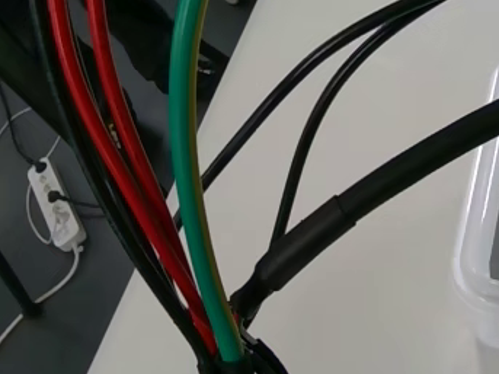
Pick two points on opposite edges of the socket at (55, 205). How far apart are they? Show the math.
True span ≈ 6.7 cm
Edges: (42, 212), (65, 200)
Span in the image = √((65 - 42)² + (212 - 200)²) = 26 px
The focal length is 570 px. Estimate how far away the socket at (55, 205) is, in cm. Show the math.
Distance from the camera = focal length · true span / span in the image = 570 · 6.7 / 26 = 146.9 cm
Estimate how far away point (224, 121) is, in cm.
49.9
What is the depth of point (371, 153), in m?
0.432
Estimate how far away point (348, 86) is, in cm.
47.3
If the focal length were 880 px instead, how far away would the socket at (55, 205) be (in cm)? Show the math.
Distance from the camera = focal length · true span / span in the image = 880 · 6.7 / 26 = 226.8 cm
